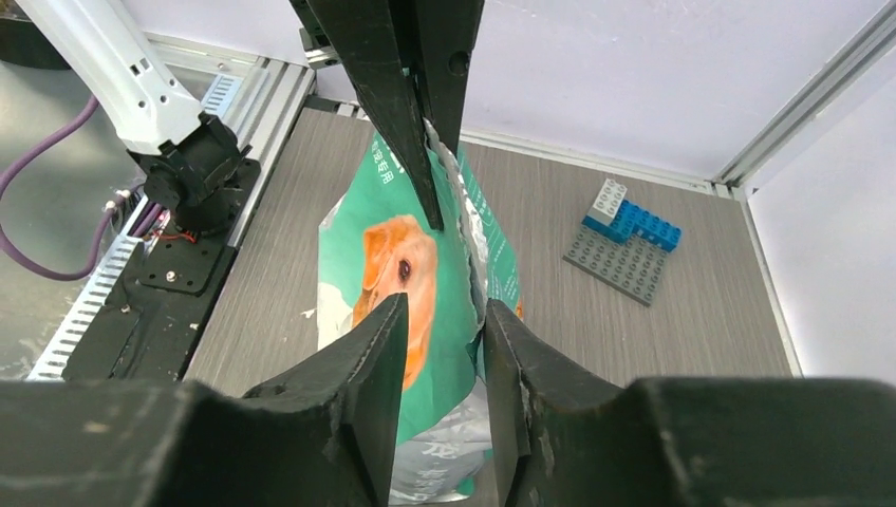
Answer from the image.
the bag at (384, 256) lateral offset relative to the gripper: 35 millimetres left
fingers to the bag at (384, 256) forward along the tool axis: 81 millimetres
